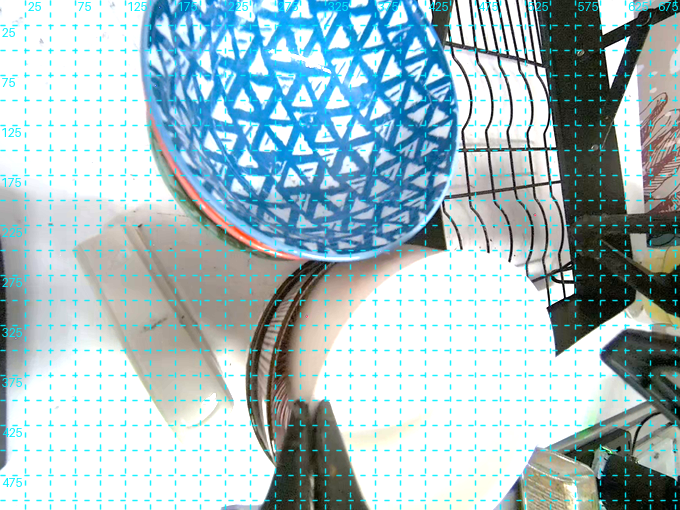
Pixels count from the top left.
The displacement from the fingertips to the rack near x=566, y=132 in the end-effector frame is 11.8 inches right, 2.0 inches up and 11.3 inches forward.
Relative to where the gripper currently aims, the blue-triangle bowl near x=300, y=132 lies 0.1 inches left and 2.8 inches up.
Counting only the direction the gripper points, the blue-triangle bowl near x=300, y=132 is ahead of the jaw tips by 3.7 inches.
